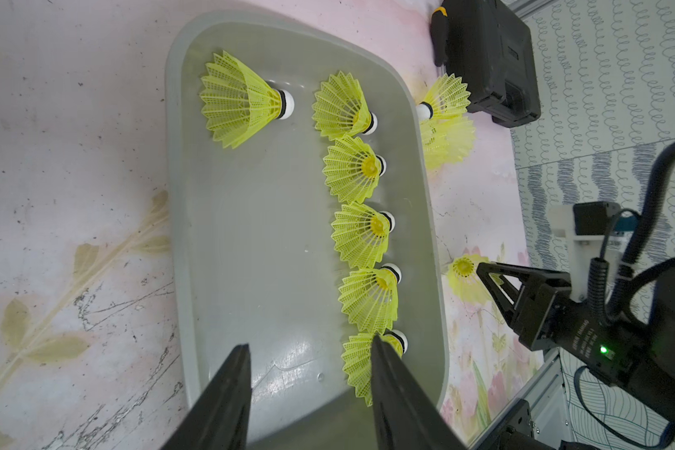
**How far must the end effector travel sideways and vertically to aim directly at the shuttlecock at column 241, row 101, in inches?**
2.1 inches to the left / 2.2 inches up

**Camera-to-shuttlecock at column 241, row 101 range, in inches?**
about 8.5 inches

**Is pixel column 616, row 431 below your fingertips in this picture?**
yes

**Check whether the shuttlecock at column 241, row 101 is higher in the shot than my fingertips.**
yes

